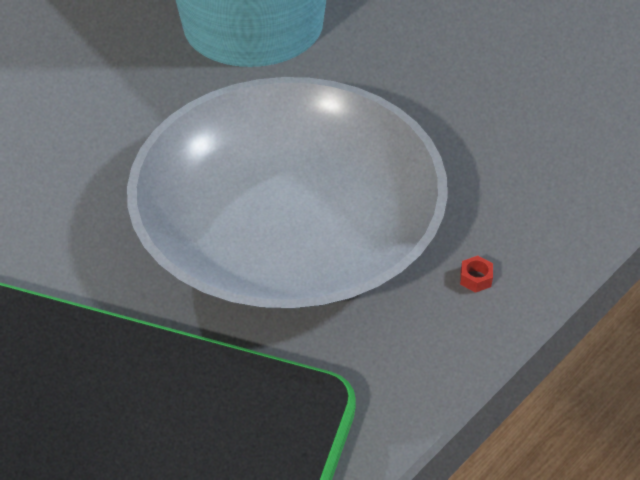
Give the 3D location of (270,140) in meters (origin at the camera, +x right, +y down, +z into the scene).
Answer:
(-0.017, -0.034, 0.369)

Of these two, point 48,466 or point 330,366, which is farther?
point 330,366

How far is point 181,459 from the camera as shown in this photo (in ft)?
0.934

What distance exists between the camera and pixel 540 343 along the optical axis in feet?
1.053

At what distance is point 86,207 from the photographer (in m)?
0.356

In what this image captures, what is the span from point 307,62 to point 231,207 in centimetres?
8.2

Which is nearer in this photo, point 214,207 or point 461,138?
point 214,207

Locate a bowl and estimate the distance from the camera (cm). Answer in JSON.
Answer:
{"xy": [287, 192], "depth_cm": 35.5}

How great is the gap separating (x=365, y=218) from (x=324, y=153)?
3.2cm

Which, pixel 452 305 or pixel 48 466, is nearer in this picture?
pixel 48 466

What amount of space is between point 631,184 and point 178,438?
176 millimetres

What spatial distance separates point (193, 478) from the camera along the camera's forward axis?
0.922 feet

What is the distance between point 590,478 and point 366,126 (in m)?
0.883

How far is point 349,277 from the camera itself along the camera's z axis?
32.8 centimetres

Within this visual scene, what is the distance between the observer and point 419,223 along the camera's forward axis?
33.3 centimetres

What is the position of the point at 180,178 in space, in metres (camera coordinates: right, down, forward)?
(-0.046, -0.020, 0.353)

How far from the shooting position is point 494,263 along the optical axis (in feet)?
1.115

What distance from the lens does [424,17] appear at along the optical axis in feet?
1.388
